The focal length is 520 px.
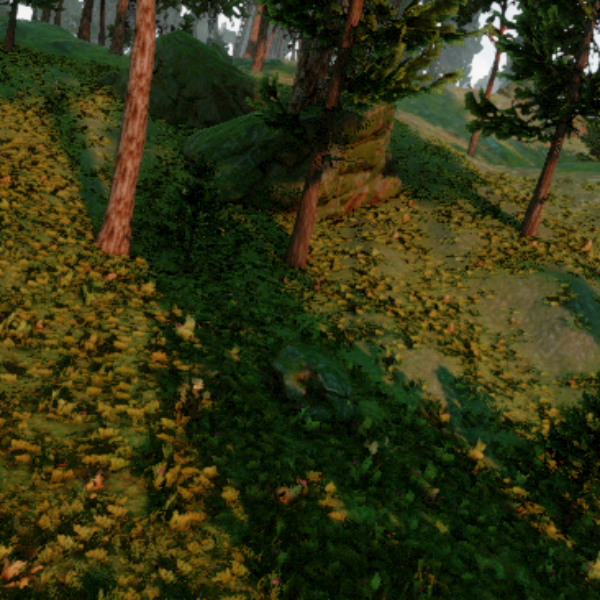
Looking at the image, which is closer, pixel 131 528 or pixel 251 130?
pixel 131 528

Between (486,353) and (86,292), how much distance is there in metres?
11.9

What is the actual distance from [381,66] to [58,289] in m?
21.5

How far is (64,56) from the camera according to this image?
3380 centimetres

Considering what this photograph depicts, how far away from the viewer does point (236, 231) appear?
788 inches

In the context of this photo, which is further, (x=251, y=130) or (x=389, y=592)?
(x=251, y=130)

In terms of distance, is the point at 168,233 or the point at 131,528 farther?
the point at 168,233

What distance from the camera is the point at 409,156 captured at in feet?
104

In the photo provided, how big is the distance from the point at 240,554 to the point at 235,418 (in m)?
2.82

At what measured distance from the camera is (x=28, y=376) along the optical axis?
31.0 feet

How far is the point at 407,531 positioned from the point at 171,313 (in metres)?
7.22

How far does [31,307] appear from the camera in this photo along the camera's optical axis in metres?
11.3

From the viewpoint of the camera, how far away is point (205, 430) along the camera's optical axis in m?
9.48

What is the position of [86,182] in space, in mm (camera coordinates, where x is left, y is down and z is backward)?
(8064, -4470, -19337)

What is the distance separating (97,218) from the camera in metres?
17.4

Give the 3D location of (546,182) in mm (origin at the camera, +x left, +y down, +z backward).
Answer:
(-11428, -5518, -24099)

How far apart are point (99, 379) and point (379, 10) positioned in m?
26.3

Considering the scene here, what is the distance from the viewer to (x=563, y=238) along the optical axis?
2605cm

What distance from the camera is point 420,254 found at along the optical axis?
71.0ft

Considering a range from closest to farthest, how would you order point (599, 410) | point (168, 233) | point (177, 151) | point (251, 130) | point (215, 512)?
point (215, 512) < point (599, 410) < point (168, 233) < point (251, 130) < point (177, 151)

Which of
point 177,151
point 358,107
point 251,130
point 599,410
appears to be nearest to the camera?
point 599,410

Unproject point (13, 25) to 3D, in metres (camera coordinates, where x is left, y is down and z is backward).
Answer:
(16.73, -16.11, -29.19)

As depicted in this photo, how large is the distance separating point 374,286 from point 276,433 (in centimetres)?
911
